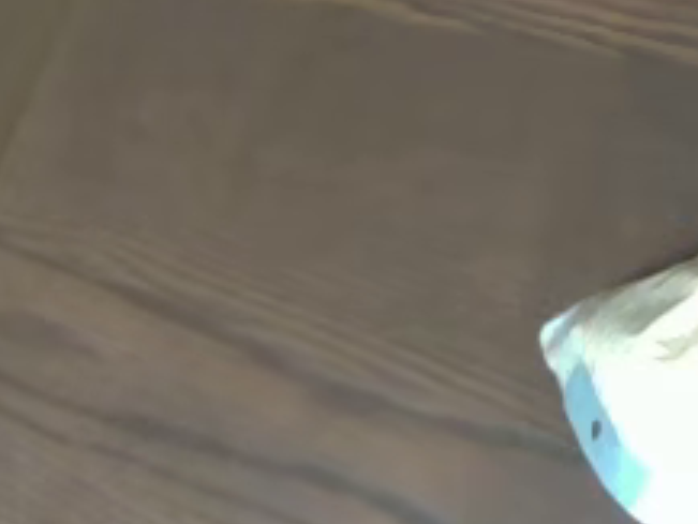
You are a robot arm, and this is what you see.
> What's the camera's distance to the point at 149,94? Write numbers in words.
Sixty-three centimetres.
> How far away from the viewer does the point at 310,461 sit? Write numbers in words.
Fifty-two centimetres.
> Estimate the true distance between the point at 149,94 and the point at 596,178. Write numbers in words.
Twenty-nine centimetres.
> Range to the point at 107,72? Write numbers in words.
Sixty-five centimetres.
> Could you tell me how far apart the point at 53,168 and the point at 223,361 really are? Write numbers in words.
Nineteen centimetres.
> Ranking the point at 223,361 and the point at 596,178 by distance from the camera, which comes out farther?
The point at 223,361.
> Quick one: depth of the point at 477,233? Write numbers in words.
Fifty centimetres.
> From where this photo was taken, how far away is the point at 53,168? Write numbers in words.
Sixty-six centimetres.
